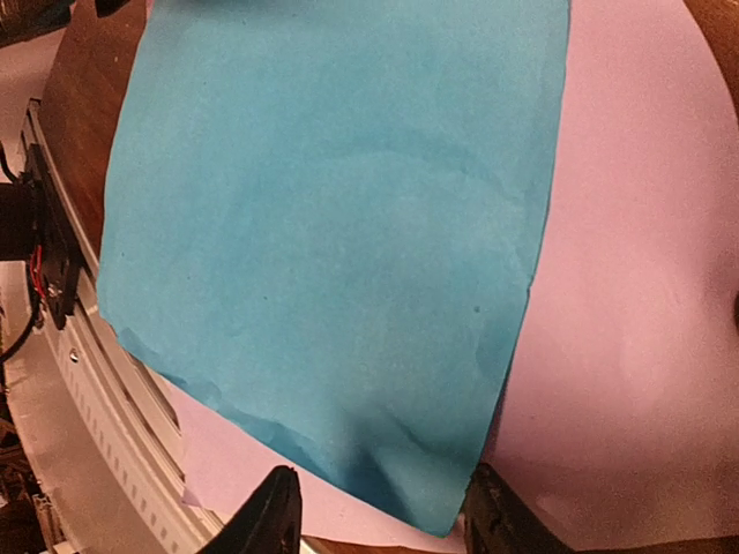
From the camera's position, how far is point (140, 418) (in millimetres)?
173

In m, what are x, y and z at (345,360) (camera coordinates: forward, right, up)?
(0.107, -0.008, -0.024)

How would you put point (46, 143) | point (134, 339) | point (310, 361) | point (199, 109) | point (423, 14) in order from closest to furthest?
point (423, 14)
point (310, 361)
point (199, 109)
point (134, 339)
point (46, 143)

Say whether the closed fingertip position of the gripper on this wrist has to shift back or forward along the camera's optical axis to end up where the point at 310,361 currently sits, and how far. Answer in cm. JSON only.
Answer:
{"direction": "forward", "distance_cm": 2.1}

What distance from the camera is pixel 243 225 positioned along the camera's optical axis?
0.124 m

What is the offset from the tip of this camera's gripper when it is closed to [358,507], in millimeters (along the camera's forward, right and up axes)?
(16, -7, -18)

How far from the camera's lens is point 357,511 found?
4.26 inches

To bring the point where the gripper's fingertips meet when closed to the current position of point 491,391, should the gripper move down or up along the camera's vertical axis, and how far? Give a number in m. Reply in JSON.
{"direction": "up", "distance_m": 0.026}

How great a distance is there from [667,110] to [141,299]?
204mm

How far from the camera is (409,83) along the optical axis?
94mm

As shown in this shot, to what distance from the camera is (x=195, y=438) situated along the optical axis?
14.7cm

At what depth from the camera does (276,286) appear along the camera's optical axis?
0.387 ft

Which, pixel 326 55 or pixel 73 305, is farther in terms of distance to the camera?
pixel 73 305

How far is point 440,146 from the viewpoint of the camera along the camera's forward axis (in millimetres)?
91

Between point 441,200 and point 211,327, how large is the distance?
0.311 ft

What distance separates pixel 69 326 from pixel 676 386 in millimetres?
316

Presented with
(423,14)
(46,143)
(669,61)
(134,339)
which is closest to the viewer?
(669,61)

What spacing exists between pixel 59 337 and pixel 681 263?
1.161 feet

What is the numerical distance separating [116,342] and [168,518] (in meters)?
0.104

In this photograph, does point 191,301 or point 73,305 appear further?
point 73,305

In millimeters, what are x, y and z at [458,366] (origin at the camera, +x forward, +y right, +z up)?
(92, 20, -22)

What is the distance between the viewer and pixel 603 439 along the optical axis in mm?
75

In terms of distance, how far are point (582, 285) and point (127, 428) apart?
0.749ft

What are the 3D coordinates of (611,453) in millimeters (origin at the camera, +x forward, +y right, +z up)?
(74, 56, -42)

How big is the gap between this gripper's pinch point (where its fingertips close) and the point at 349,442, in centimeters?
1.9

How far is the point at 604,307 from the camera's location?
0.248 ft
